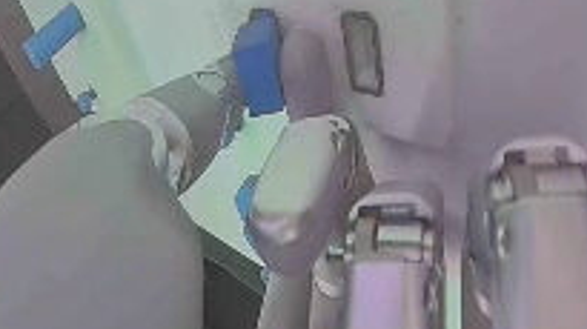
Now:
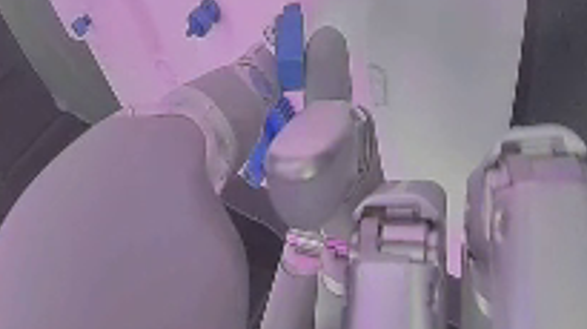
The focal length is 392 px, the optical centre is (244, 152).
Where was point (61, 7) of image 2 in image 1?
[67, 78]
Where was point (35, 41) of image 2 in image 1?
[37, 90]
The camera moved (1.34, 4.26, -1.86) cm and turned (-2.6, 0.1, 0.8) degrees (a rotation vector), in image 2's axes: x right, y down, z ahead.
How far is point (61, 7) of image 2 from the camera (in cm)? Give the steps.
Match in image 1: (67, 78)
Lens distortion: too large to triangulate
Depth by eye ≈ 32.2 cm
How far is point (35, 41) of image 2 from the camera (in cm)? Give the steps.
Match in image 1: (37, 90)
Lens distortion: too large to triangulate
Depth by eye ≈ 53.4 cm
